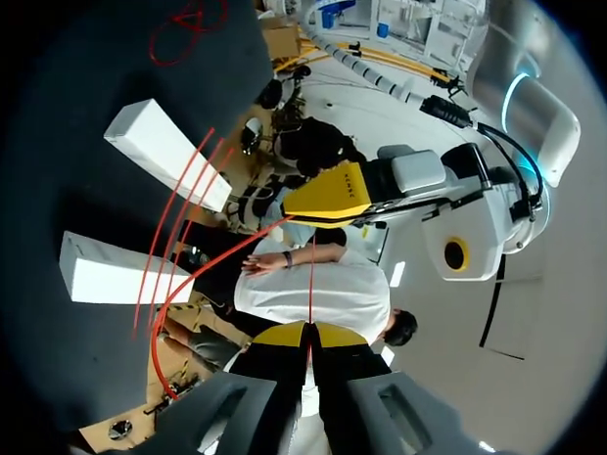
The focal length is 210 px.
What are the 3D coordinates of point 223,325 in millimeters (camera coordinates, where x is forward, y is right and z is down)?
(2526, -1139, 1369)

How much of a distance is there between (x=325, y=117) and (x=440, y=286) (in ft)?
9.648

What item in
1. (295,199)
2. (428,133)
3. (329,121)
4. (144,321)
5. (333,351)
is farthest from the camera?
(329,121)

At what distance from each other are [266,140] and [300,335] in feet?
6.525

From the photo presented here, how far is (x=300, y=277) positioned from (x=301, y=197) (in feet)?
2.691

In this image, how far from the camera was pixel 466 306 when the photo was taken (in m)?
1.542

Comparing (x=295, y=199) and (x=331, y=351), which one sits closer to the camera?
(x=331, y=351)

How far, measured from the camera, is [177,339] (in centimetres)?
110.2

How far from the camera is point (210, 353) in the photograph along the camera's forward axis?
1.053m

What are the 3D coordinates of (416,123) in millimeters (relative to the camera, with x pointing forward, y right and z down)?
(2213, 1498, -1410)

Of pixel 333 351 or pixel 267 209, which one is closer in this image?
pixel 333 351

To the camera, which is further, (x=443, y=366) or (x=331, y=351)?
(x=443, y=366)

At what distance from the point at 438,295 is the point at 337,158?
2.203m

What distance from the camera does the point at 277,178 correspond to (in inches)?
82.87

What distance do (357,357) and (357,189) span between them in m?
0.081

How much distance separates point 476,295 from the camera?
4.794 feet

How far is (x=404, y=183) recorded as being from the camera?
0.331 feet

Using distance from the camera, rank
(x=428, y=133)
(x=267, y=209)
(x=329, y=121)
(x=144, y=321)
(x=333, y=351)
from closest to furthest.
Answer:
1. (x=333, y=351)
2. (x=144, y=321)
3. (x=267, y=209)
4. (x=428, y=133)
5. (x=329, y=121)

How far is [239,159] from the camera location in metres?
1.853

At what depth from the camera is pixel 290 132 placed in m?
1.564

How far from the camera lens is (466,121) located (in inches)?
3.20

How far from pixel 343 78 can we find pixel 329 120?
0.858 m

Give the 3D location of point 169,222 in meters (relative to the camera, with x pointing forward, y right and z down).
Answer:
(0.402, -0.306, -0.013)
